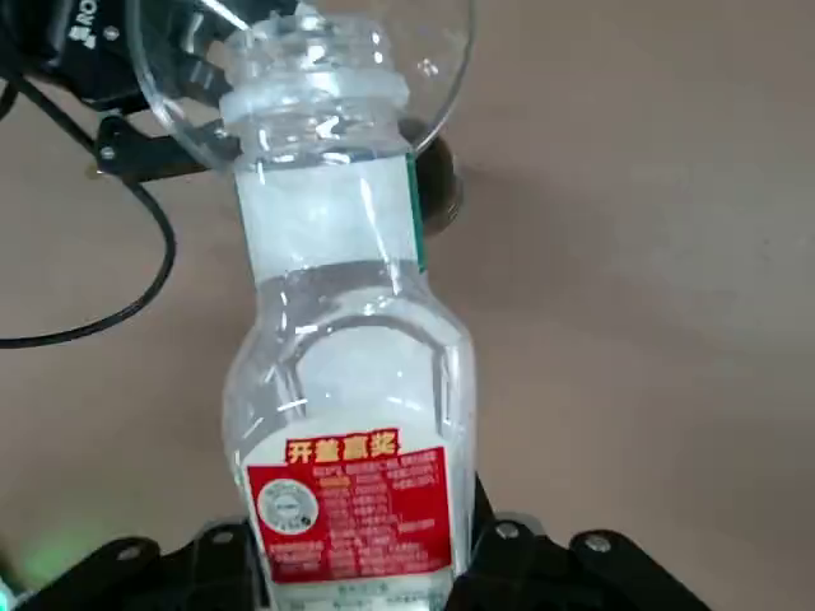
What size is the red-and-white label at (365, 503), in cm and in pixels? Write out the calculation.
True span: about 3.9 cm
Edge pixels: (257, 513), (447, 497)
Span in pixels = sqrt((447 - 257)^2 + (513 - 497)^2) = 191 px
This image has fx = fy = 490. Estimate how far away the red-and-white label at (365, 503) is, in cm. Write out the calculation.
Distance = focal length * true span / span in pixels = 490 * 3.9 / 191 = 10.0 cm
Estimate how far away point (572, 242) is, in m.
0.50
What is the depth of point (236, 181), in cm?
10.5
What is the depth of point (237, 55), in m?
0.10
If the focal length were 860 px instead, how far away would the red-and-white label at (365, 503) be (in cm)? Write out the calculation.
Distance = focal length * true span / span in pixels = 860 * 3.9 / 191 = 17.6 cm
